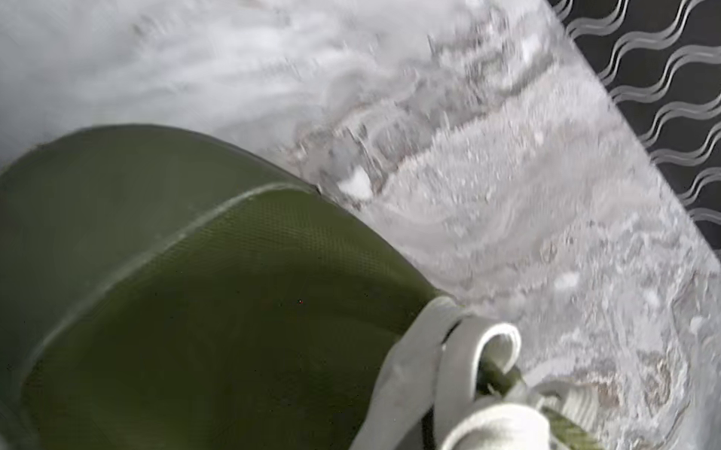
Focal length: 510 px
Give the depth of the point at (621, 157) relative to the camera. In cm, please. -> ~44.1 cm
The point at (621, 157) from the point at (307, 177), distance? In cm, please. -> ~31.4 cm
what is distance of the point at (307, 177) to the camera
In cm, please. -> ~29.0 cm
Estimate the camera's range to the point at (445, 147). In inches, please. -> ~13.5 in
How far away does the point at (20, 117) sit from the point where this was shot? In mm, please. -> ~240 mm
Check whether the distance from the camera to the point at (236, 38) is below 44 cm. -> Yes
